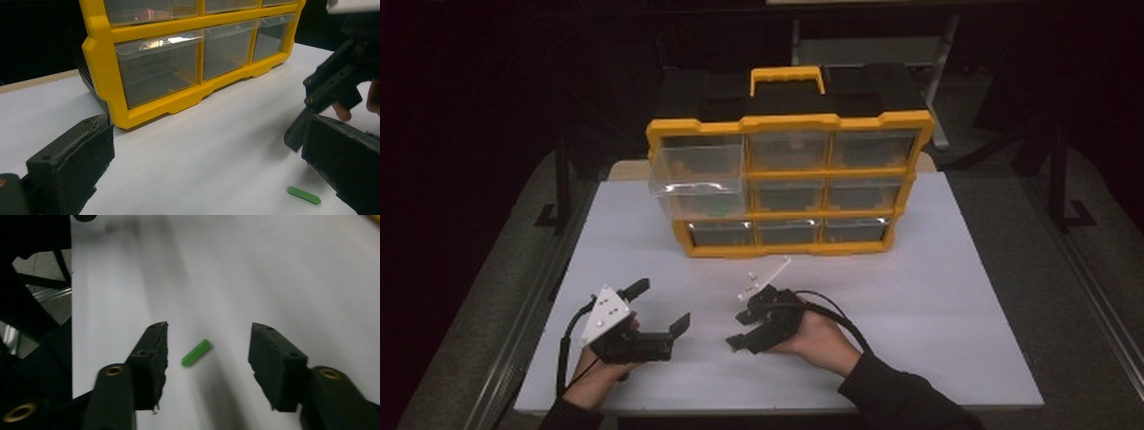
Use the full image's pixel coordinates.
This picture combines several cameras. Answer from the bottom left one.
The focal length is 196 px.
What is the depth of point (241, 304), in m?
0.153
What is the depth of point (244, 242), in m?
0.181
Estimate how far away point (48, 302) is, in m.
1.107
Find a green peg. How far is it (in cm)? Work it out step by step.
Position in the image: (195, 352)
Opposite edges: (183, 365), (209, 341)
Span in pixels = sqrt((209 - 183)^2 + (365 - 341)^2) = 35 px
Real span: about 2.5 cm
Distance = focal length * real span / span in pixels = 196 * 2.5 / 35 = 14.0 cm
